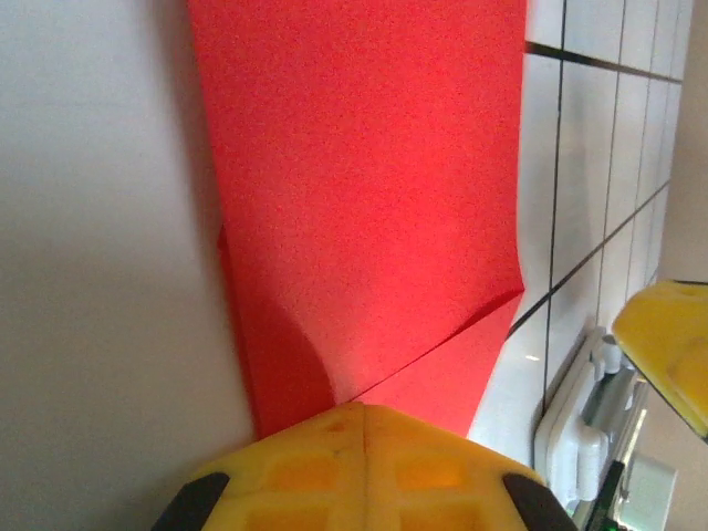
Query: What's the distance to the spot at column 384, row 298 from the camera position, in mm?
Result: around 98 mm
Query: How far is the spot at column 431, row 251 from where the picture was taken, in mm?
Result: around 111 mm
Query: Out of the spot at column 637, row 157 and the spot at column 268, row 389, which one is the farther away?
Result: the spot at column 637, row 157
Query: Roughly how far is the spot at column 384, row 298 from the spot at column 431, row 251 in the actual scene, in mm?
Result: around 21 mm
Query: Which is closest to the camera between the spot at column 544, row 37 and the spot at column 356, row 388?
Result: the spot at column 356, row 388
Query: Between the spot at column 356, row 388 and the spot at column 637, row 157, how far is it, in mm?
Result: around 322 mm
